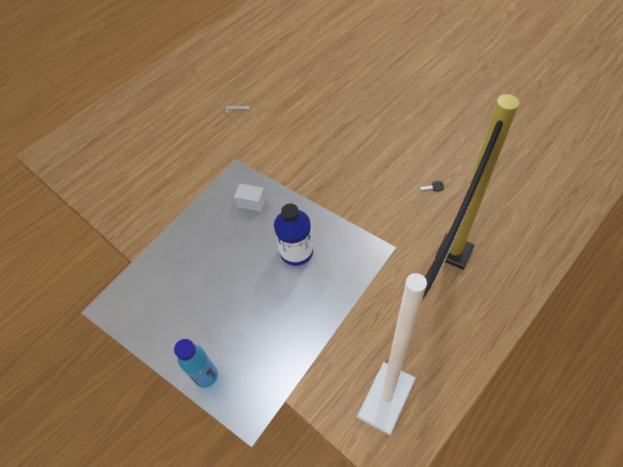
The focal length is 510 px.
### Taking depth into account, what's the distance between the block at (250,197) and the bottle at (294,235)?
0.182 m

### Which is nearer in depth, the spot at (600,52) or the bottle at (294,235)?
the bottle at (294,235)

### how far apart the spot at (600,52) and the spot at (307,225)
0.912 m

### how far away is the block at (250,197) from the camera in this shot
1.027 m

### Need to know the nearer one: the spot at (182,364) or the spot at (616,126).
the spot at (182,364)

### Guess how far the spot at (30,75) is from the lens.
2.474 m

